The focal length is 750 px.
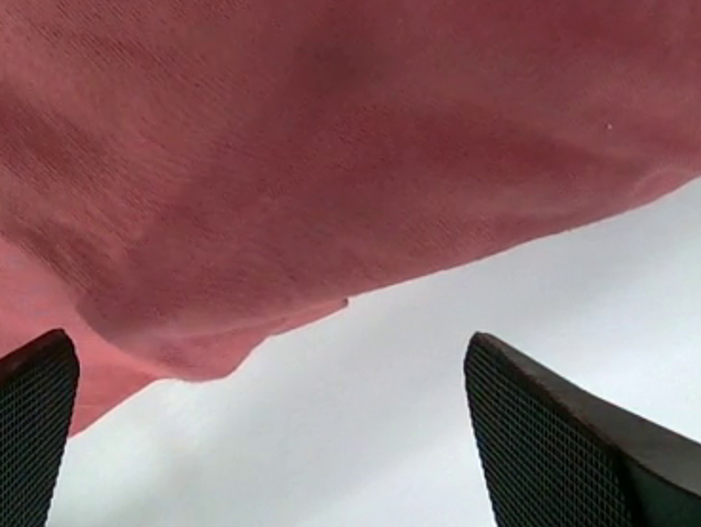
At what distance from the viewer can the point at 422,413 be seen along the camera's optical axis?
0.725 feet

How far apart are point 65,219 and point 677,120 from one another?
0.113 metres

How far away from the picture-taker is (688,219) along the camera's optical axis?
17.0 cm

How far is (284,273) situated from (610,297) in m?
0.088

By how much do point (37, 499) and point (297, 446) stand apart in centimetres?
11.6

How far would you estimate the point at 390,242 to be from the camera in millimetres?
140

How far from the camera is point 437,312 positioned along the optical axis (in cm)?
18.7

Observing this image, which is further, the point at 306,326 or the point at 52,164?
the point at 306,326

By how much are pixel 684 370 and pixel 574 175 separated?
10.6 cm

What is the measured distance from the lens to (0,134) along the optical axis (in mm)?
128

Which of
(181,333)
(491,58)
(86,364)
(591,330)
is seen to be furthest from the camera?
(591,330)

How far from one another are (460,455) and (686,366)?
7.2cm

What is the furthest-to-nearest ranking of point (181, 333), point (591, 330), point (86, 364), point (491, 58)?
point (591, 330) → point (86, 364) → point (181, 333) → point (491, 58)

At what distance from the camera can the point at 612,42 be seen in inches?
4.75

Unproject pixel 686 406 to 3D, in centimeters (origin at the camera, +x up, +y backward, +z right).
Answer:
(-4.2, -22.8, 9.8)

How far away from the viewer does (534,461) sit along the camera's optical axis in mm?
112

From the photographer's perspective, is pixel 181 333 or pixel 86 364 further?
pixel 86 364

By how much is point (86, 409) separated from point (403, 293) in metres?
0.087

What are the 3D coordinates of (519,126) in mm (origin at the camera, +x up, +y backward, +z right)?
(23, -129, 28)

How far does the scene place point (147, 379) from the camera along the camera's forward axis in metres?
0.185

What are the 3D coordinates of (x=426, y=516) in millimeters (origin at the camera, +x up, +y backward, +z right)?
(-91, -272, 27)

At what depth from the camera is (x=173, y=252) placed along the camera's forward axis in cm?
14.7

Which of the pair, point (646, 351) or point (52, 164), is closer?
point (52, 164)
